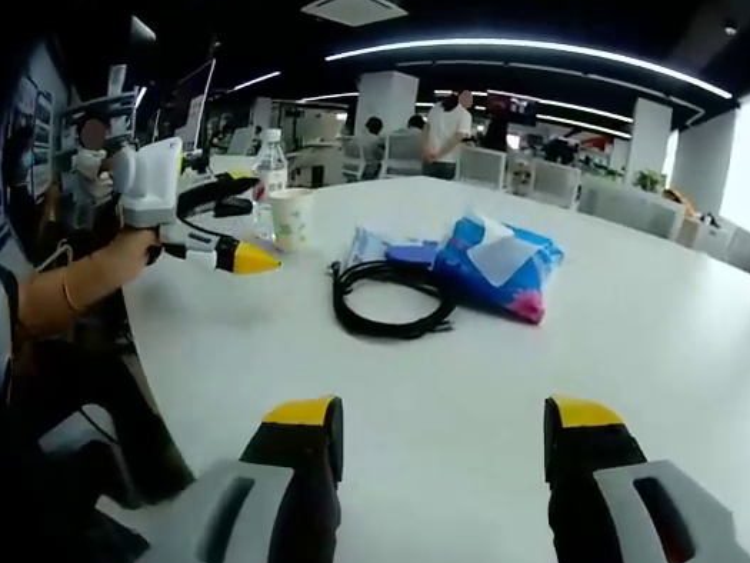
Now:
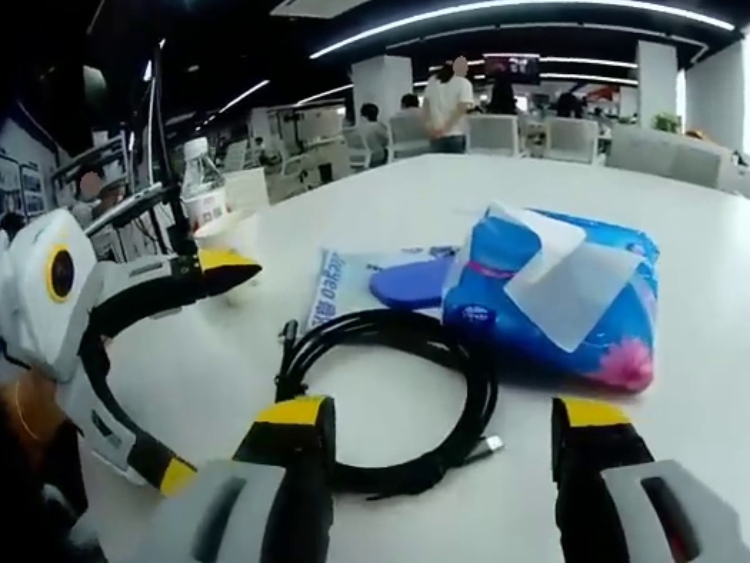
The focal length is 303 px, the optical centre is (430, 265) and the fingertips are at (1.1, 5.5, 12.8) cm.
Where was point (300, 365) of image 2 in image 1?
[345, 282]
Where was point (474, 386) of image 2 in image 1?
[444, 304]
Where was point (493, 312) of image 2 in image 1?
[459, 263]
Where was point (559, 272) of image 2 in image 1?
[495, 246]
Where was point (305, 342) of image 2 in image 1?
[348, 271]
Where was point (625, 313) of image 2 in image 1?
[528, 273]
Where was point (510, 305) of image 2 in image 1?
[468, 261]
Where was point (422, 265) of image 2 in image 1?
[418, 247]
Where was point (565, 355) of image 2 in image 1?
[494, 289]
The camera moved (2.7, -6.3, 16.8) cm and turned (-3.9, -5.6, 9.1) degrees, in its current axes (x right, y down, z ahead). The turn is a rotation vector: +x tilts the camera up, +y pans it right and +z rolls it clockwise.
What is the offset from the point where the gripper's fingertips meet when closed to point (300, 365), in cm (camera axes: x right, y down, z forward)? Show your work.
Match in image 1: (345, 282)
Lens distortion: too large to triangulate
Estimated depth ≈ 19.1 cm
Right of the camera ≈ -9.2 cm
Down from the camera ≈ 7.0 cm
Offset = (right, down, depth) - fingertips = (-9.2, 7.0, 19.1) - (1.1, 5.5, 12.8) = (-10.3, 1.5, 6.3) cm
Between the fingers? no
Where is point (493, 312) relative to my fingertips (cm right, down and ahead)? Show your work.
Match in image 1: (459, 263)
Lens distortion: small
Corrected for the turn = (459, 263) rotated by (3.9, 5.6, -9.1) degrees = (487, 235)
Shift in y = 235 - 312 = -77 px
Pixels from centre = 235 - 265 = -30 px
Depth = (focal length * move down - pixels from centre * move ahead) / shift = (303 * (-6.3) - (-30) * 16.8) / (-77) = (-1908.9 - (-504)) / (-77) = -1404.9 / (-77) = 18.2 cm
Right of the camera = (x - centre x) * depth / focal length = (493 - 430) * 18.2 / 303 = 3.8 cm
Down from the camera = (y - centre y) * depth / focal length = (312 - 265) * 18.2 / 303 = 2.8 cm
Offset = (right, down, depth) - fingertips = (3.8, 2.8, 18.2) - (1.1, 5.5, 12.8) = (2.7, -2.7, 5.4) cm
Between the fingers? no
